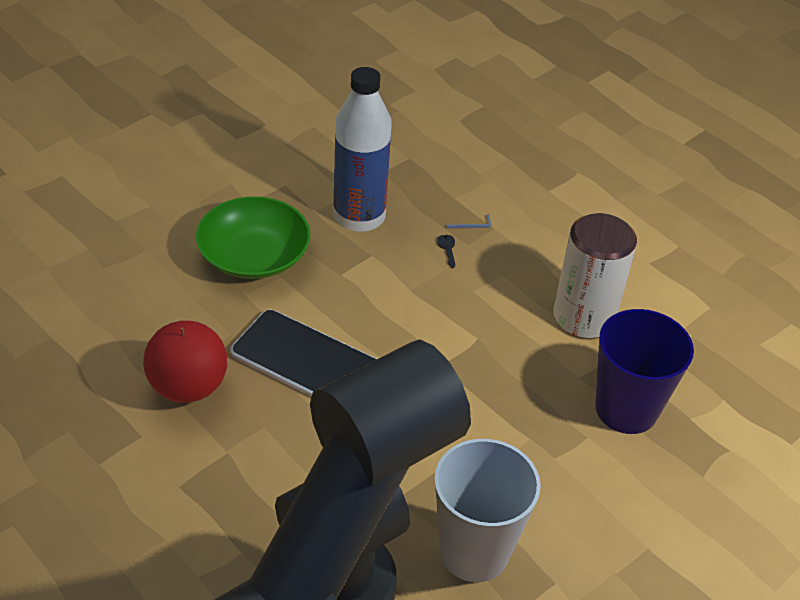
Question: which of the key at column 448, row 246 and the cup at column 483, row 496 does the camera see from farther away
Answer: The key

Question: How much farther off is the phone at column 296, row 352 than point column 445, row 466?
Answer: 0.20m

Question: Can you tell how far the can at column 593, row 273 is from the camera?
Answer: 1.21m

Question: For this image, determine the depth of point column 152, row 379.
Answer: 1.15m

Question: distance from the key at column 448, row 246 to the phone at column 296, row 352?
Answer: 0.23m

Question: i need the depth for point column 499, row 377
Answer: 1.24m

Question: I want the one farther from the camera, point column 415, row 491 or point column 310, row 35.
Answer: Point column 310, row 35

